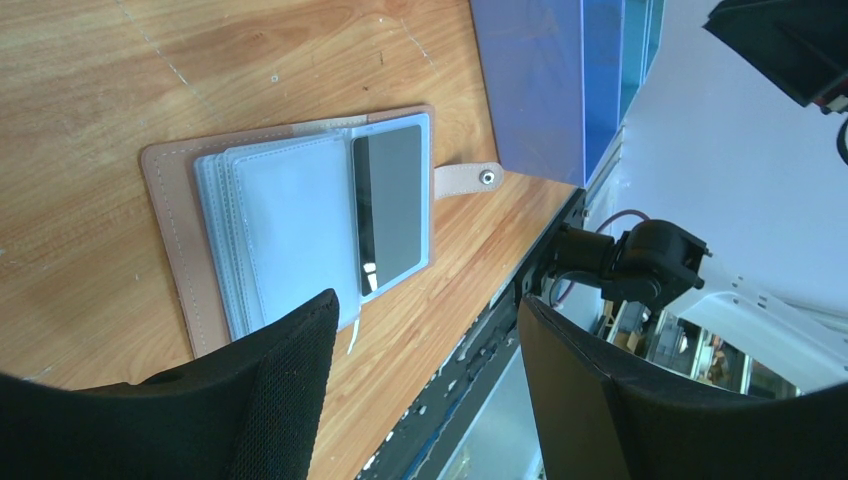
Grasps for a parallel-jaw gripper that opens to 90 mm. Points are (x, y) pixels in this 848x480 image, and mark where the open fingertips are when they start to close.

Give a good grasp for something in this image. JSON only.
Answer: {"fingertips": [[462, 205], [464, 145]]}

